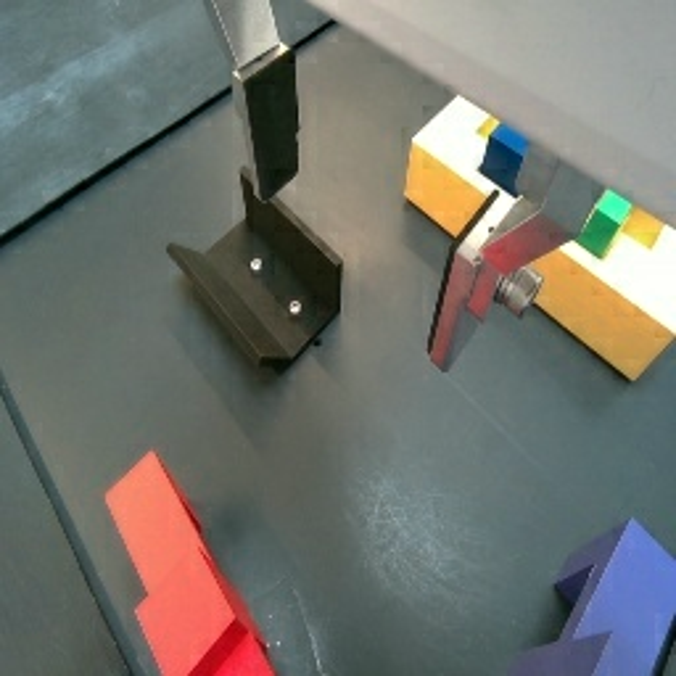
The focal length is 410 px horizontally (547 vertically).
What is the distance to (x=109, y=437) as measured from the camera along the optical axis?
0.306 m

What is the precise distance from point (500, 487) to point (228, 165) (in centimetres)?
34.8

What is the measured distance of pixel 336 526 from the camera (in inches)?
10.99

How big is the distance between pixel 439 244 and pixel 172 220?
25.8cm

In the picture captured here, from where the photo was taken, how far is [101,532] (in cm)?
27.7

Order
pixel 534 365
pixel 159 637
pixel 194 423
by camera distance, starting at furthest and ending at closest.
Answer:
1. pixel 534 365
2. pixel 194 423
3. pixel 159 637

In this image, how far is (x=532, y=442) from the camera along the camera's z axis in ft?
0.999

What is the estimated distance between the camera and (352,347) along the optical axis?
13.39 inches

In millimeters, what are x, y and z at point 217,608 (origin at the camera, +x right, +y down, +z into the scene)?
(-46, 84, 169)

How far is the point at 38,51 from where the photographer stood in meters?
0.518

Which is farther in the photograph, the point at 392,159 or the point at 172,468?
the point at 392,159

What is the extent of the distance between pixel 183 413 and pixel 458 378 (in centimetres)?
21.5

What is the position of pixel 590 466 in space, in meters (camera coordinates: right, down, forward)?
(0.189, 0.070, 0.297)

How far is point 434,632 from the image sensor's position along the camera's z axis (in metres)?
0.252

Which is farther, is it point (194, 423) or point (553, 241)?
point (194, 423)

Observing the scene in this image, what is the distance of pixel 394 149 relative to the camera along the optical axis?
44.8 centimetres

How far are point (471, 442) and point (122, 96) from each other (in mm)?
472

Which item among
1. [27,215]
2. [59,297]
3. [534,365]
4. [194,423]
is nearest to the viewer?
[194,423]

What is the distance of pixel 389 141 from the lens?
0.454 metres

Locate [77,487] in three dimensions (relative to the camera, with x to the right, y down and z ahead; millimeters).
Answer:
(-180, 80, 290)

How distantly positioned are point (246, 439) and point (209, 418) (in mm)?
32

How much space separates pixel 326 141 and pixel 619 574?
15.12 inches

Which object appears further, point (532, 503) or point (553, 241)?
point (532, 503)
